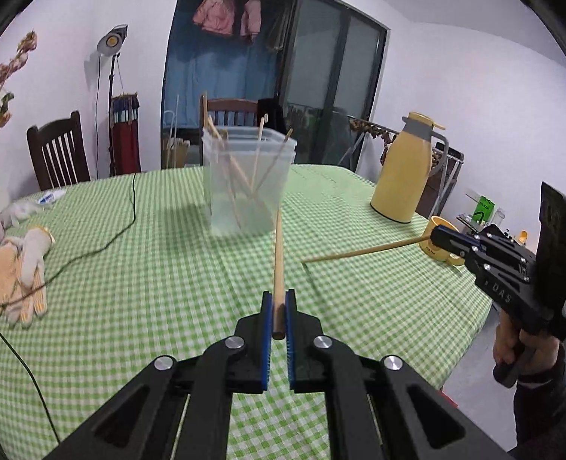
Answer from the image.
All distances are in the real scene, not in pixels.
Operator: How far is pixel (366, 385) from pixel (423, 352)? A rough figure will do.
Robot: 29 cm
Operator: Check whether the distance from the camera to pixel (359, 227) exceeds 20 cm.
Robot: yes
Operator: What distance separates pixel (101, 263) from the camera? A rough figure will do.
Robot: 29 cm
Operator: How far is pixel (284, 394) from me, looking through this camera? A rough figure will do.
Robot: 19 cm
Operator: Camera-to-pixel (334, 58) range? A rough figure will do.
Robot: 195 cm
